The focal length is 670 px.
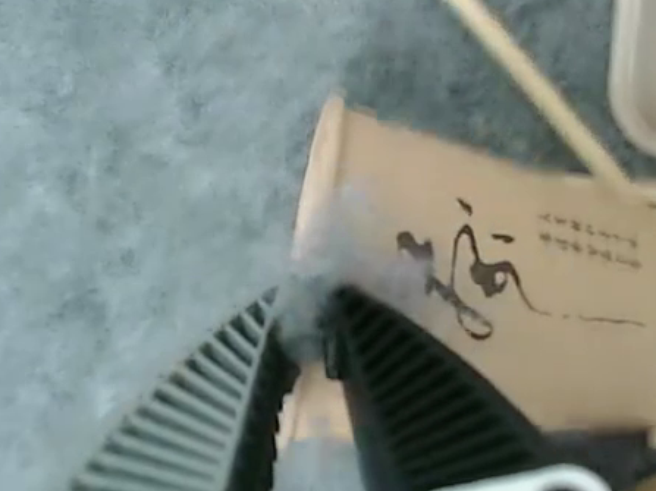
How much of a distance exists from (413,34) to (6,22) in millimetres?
95

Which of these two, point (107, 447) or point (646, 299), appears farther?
point (646, 299)

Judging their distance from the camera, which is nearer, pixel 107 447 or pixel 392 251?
pixel 107 447

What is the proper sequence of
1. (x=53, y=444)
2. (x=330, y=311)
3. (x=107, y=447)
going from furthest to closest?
(x=53, y=444), (x=330, y=311), (x=107, y=447)

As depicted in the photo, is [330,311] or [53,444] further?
[53,444]

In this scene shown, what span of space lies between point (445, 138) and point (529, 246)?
0.036m

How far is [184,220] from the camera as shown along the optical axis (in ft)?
0.553

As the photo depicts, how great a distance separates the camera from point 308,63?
0.160 metres

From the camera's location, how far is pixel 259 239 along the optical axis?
0.170m

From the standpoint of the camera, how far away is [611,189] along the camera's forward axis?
0.163 meters

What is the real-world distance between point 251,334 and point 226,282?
0.057 meters

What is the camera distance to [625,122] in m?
0.167

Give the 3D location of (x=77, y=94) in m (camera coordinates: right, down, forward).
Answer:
(-0.060, -0.036, 0.161)

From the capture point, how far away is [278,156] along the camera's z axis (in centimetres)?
16.5

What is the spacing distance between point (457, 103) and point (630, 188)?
0.048 m

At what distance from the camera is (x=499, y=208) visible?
151mm

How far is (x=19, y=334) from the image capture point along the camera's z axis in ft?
0.580

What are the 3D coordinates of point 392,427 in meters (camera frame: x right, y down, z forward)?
(0.009, 0.026, 0.097)

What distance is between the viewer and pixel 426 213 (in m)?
0.145

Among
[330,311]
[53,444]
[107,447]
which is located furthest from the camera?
[53,444]

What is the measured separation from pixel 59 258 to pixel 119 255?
0.015 metres

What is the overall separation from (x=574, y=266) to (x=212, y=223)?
3.48 inches

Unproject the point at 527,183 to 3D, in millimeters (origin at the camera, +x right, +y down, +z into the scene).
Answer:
(48, -15, 156)
